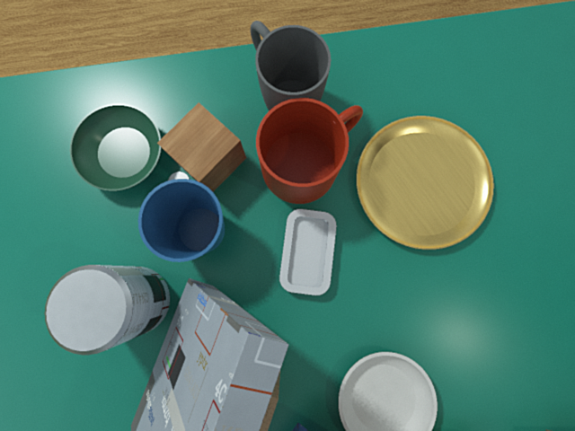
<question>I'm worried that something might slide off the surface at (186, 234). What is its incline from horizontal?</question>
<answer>~0°</answer>
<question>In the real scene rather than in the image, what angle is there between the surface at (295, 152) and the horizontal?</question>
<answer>~0°</answer>
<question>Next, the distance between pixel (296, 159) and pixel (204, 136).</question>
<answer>~0.11 metres</answer>
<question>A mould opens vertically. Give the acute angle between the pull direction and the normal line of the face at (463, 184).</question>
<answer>~0°</answer>
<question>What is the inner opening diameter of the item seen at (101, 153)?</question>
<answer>~0.10 metres</answer>
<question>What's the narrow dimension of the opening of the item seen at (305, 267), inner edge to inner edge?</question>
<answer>~0.04 metres</answer>
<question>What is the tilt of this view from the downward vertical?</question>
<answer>~9°</answer>
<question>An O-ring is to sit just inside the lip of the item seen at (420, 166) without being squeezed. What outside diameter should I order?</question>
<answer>~0.15 metres</answer>
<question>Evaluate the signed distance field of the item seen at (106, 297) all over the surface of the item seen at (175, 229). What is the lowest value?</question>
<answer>~0.03 metres</answer>
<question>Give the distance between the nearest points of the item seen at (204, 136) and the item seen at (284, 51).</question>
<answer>~0.05 metres</answer>
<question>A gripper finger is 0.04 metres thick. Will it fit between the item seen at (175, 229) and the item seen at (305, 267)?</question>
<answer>yes</answer>
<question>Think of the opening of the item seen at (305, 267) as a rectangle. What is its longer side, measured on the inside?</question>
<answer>~0.08 metres</answer>
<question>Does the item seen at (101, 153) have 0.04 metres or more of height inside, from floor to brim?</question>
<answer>no</answer>
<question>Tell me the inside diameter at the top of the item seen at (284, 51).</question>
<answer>~0.07 metres</answer>
